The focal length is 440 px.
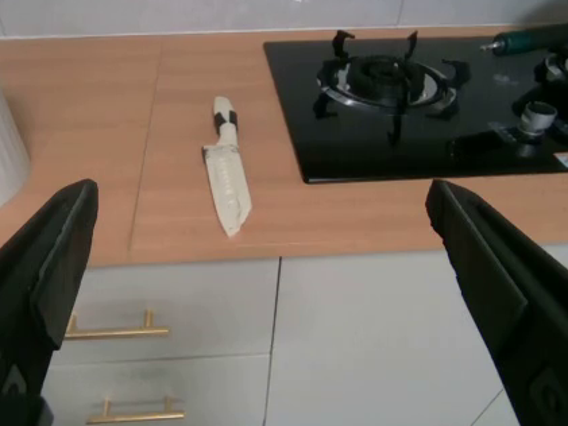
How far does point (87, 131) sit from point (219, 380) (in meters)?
0.426

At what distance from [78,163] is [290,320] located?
33.8 cm

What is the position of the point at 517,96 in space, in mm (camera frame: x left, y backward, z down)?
(-365, -732, -185)

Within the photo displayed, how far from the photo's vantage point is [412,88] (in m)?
0.705

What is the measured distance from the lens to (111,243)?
1.429ft

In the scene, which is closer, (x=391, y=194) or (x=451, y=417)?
(x=391, y=194)

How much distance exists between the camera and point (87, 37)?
824mm

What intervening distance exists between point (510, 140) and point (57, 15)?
0.818m

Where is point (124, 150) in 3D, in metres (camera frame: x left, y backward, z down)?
(0.208, -0.554, -0.082)

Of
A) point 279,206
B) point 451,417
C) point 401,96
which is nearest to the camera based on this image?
point 279,206

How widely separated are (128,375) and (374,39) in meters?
0.734

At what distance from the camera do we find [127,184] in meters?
0.505

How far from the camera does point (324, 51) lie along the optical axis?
81.1 centimetres

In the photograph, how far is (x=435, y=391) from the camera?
844 millimetres

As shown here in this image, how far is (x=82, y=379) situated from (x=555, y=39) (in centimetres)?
83.9

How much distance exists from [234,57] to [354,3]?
0.953 feet

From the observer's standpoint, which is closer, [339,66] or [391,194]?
[391,194]

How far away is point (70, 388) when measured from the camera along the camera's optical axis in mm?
633

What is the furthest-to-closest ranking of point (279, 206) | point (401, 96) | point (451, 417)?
point (451, 417)
point (401, 96)
point (279, 206)

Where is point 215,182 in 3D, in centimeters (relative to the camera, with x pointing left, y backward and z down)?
(8.0, -50.0, -3.5)

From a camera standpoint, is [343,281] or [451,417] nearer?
[343,281]

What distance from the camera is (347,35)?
774 millimetres

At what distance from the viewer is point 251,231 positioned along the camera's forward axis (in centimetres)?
46.7
